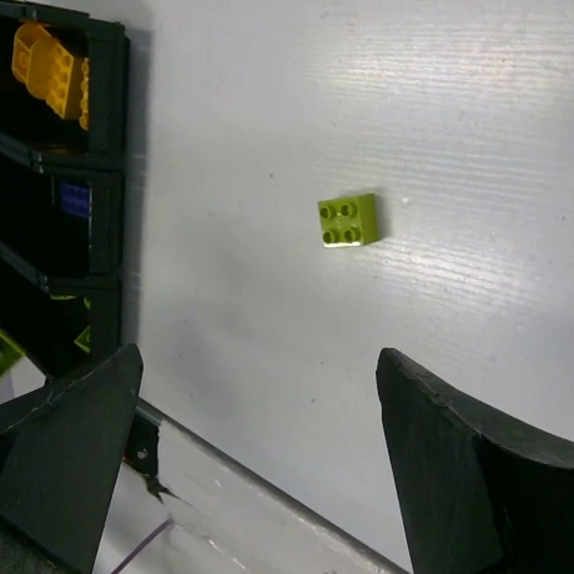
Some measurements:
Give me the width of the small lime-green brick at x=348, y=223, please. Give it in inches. 1.4 in
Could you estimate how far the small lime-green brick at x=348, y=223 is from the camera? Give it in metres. 0.312 m
